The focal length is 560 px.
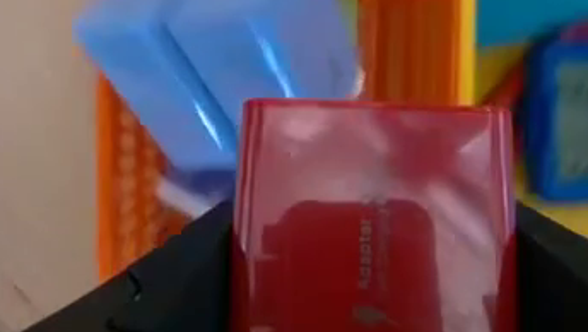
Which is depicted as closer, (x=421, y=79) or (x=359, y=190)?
(x=359, y=190)

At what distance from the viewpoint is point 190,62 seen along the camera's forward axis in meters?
0.147

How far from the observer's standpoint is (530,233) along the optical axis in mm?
86

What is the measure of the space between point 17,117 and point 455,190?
186 mm

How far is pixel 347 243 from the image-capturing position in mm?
85

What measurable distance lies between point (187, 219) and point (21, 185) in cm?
6.8

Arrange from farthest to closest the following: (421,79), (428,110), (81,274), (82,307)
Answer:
(81,274), (421,79), (428,110), (82,307)

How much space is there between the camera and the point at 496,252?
0.085 meters

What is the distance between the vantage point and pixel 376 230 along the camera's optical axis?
85 millimetres

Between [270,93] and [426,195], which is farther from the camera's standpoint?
[270,93]

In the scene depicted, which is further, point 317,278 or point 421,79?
point 421,79

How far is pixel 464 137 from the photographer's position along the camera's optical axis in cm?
8.8

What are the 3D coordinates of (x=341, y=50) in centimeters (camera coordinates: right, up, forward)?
(1.5, 3.6, 17.0)

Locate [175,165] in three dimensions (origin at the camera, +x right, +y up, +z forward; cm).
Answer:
(-3.8, 0.1, 18.1)

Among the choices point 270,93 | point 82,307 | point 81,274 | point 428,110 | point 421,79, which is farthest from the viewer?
point 81,274

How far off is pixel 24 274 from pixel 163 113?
109 mm

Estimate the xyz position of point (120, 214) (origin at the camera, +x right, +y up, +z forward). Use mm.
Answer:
(-54, -15, 176)

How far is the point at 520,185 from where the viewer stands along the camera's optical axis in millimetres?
222

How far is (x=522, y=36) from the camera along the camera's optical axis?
209 mm

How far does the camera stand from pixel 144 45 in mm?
142

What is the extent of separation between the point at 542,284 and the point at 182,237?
0.054 meters

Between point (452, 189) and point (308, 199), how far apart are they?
0.074ft

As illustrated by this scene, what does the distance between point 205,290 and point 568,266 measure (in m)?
0.049
